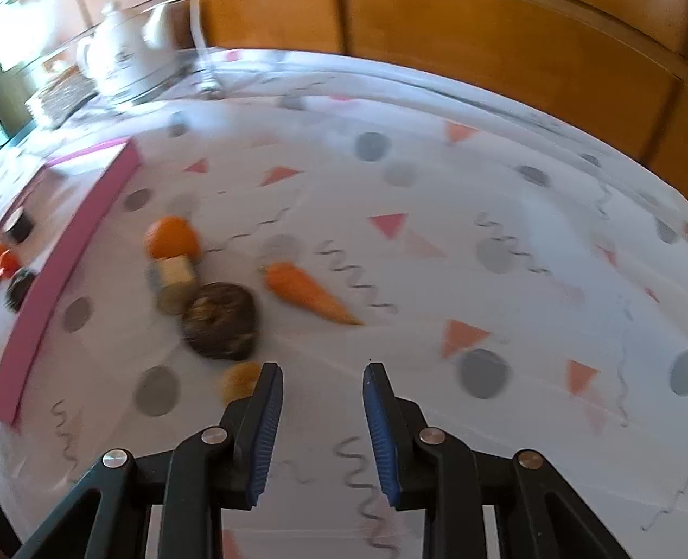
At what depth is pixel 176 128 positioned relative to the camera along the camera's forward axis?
12.37 inches

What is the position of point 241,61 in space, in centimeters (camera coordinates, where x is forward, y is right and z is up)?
(39.9, -14.5, 32.4)

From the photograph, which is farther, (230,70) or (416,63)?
(230,70)

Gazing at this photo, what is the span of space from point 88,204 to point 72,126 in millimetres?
404

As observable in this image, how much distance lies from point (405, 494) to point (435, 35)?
1.307 feet

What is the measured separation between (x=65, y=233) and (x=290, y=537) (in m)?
0.27

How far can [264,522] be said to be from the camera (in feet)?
0.42

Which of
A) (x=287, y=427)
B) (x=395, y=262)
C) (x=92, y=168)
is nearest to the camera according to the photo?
(x=287, y=427)

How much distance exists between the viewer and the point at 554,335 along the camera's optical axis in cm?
17.9

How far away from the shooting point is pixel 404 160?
26.2cm

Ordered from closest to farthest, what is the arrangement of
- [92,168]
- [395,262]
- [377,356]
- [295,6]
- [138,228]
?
[377,356]
[395,262]
[138,228]
[92,168]
[295,6]

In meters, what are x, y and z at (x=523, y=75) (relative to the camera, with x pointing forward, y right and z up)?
(0.269, 0.194, 0.215)

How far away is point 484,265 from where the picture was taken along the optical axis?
0.21 metres

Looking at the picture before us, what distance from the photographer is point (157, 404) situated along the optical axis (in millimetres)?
160

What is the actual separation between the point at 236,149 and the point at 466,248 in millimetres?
224

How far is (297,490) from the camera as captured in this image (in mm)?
139

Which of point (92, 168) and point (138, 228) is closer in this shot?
point (138, 228)

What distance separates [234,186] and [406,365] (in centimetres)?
19.6

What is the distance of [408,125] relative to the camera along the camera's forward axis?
0.856ft

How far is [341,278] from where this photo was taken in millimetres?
210

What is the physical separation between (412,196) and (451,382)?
0.468ft

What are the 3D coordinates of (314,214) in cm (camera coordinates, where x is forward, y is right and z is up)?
(24.1, -2.1, 4.7)
